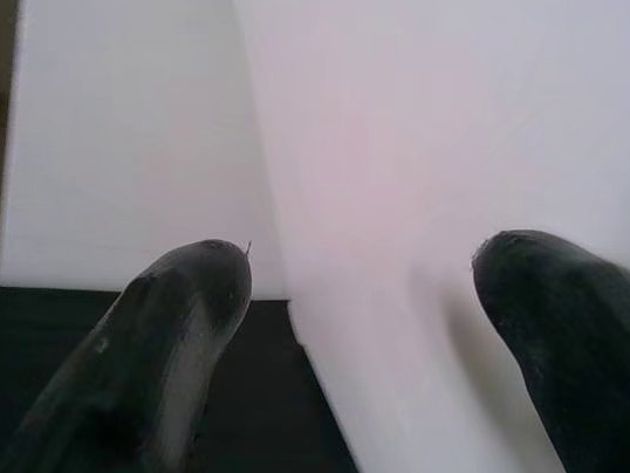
1. Find the distance between the spot at pixel 171,354 and the spot at pixel 577,260.
[A] 0.02 meters [B] 0.04 meters [C] 0.06 meters [D] 0.01 meters
[C]
2. What's the z-distance of the spot at pixel 171,354 from the camera?
[A] 0.12 meters [B] 0.07 meters
[B]
3. Which of the spot at pixel 511,316 and the spot at pixel 123,362 is at the front, depth-wise?
[A] the spot at pixel 511,316 [B] the spot at pixel 123,362
[B]
4. Distance, the spot at pixel 223,262 to the spot at pixel 123,362?
[A] 0.03 meters [B] 0.09 meters [C] 0.14 meters [D] 0.05 meters
[A]
5. camera to the spot at pixel 577,260 distance pls
[A] 0.62 meters [B] 0.08 meters [C] 0.31 meters [D] 0.15 meters
[B]
6. How far are the spot at pixel 511,316 and the spot at pixel 562,424 from each other? No need to be exact.
0.02 meters
